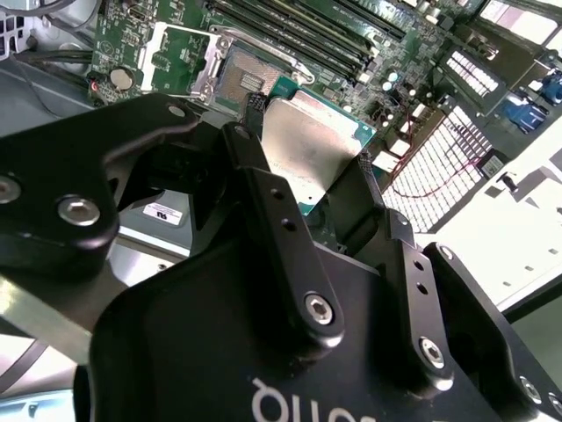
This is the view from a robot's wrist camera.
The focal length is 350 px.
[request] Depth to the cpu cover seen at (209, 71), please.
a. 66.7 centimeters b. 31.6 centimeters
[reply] b.
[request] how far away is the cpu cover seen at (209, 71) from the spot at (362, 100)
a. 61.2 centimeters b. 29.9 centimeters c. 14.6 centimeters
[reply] c.
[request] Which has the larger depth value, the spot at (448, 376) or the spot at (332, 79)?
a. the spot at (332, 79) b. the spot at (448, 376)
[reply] a.
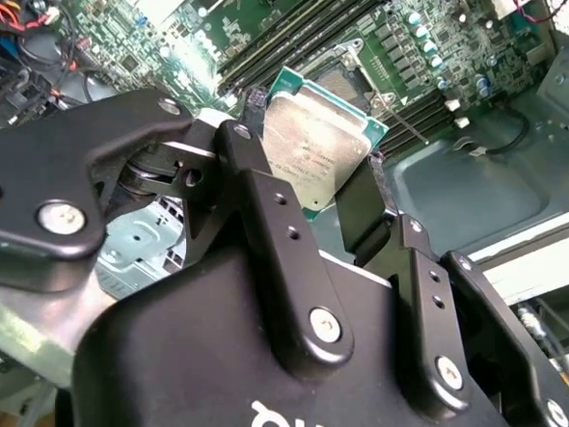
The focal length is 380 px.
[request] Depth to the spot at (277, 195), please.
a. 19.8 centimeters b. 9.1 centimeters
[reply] b.
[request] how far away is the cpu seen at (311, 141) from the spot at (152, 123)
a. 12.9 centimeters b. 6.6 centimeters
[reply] b.
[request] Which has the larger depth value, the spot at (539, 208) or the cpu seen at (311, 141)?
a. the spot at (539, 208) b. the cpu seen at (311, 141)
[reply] a.
